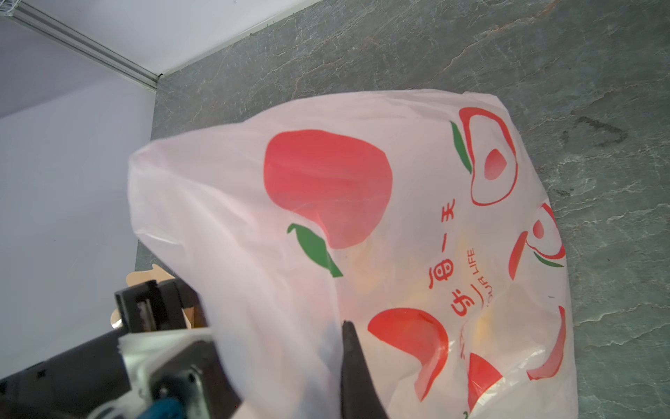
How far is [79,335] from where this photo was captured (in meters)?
0.557

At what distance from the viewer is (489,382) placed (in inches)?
6.24

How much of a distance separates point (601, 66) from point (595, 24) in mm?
46

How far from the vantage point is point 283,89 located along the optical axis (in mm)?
442

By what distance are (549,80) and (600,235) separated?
164 mm

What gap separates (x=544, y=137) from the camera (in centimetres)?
26.0

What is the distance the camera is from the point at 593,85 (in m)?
0.247

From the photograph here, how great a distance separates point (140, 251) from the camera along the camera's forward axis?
0.602 meters

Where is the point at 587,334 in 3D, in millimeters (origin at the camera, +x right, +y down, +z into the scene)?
(240, 120, 227)

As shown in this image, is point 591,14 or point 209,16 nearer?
point 591,14

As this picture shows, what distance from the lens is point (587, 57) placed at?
0.825ft

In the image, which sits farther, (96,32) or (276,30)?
(96,32)

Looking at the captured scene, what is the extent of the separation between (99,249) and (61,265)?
0.221ft

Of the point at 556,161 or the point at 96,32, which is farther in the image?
the point at 96,32

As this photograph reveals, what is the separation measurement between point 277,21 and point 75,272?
2.322 feet

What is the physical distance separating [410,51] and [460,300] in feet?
1.065

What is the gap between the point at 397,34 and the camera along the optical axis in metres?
0.351

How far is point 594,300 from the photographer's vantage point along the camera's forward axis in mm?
227

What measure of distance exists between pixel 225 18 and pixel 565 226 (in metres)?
0.669

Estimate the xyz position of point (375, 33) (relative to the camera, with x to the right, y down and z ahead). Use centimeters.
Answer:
(5.8, -24.9, 36.9)

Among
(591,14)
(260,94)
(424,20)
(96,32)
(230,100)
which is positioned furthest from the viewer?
(96,32)

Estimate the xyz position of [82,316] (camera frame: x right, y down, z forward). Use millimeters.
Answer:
(-610, 253, 560)

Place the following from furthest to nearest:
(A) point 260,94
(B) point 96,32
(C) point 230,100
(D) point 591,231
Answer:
(B) point 96,32, (C) point 230,100, (A) point 260,94, (D) point 591,231
